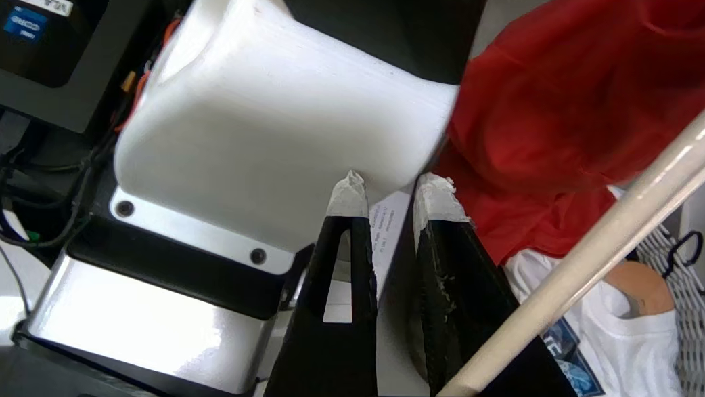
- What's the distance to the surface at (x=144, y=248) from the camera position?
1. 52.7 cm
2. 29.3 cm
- 2.
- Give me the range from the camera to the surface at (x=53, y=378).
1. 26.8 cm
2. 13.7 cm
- 1.
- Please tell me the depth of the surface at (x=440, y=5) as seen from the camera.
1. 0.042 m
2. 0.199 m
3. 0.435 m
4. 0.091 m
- 4.
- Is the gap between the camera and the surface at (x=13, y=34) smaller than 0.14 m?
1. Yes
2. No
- 2.
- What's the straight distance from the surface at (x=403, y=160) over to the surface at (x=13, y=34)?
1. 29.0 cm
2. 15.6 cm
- 1.
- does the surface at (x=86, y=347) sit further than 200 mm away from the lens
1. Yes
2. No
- 1.
